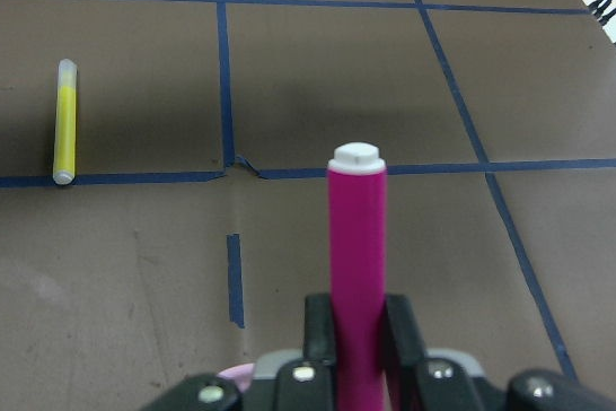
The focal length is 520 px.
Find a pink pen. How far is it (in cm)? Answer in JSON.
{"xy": [357, 171], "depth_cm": 13.7}
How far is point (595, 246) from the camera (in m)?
0.458
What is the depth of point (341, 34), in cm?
58.5
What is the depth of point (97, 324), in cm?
35.7
